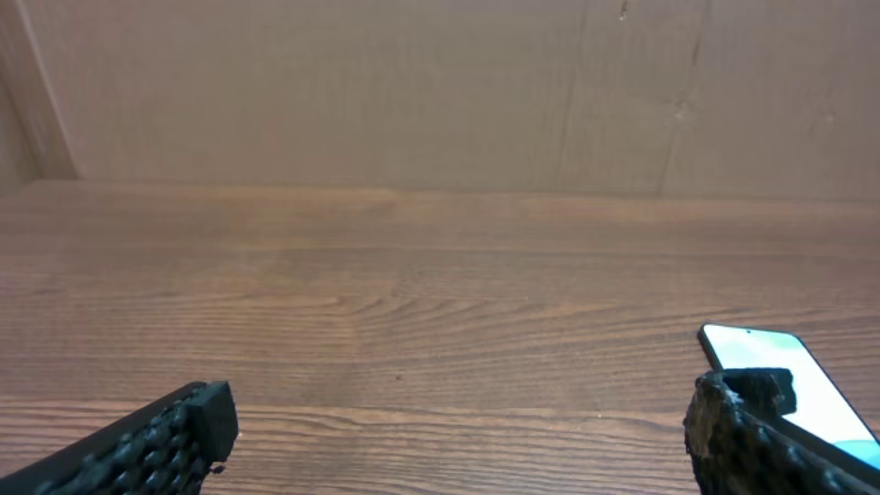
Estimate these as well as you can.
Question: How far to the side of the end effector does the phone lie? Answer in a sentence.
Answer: The side offset from the fingertips to the phone works out to 9.2 inches to the right.

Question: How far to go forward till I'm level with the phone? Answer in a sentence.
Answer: To be level with the phone, the gripper must still advance 8.1 inches.

